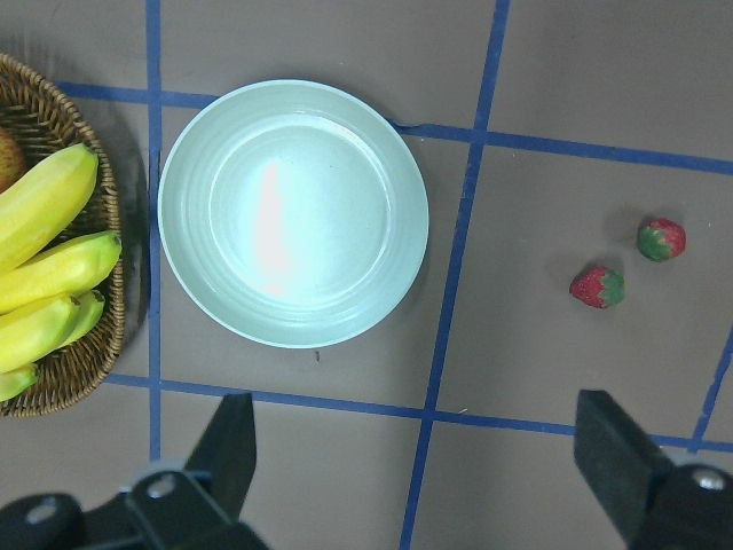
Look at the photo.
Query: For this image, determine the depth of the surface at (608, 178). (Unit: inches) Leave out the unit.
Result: 15.8
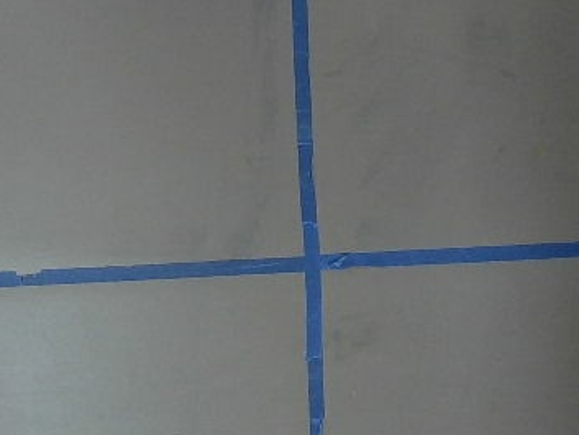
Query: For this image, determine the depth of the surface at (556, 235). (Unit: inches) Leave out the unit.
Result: 20.0
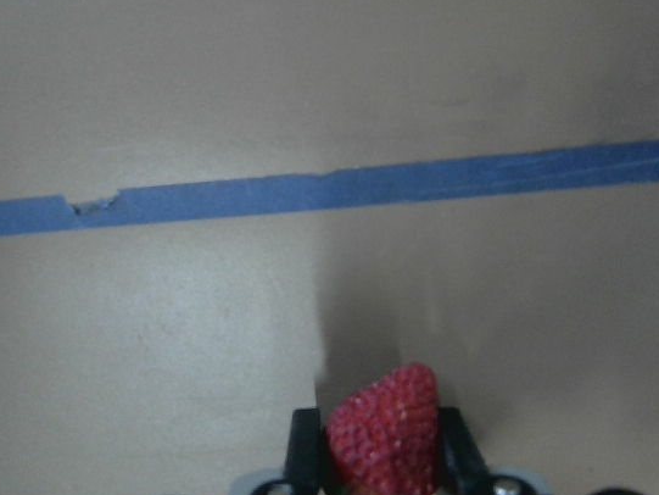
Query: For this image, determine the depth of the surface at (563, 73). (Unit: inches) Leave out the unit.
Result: 5.3
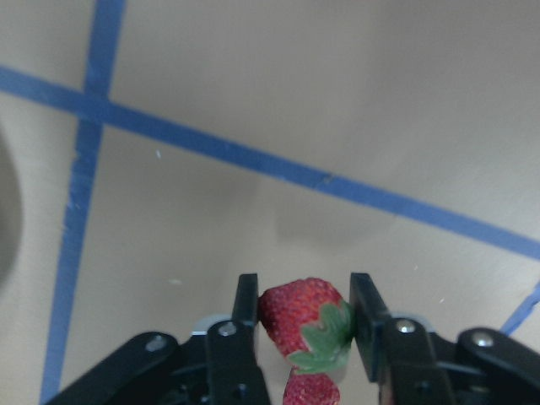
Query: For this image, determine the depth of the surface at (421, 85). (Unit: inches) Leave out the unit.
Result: 6.2
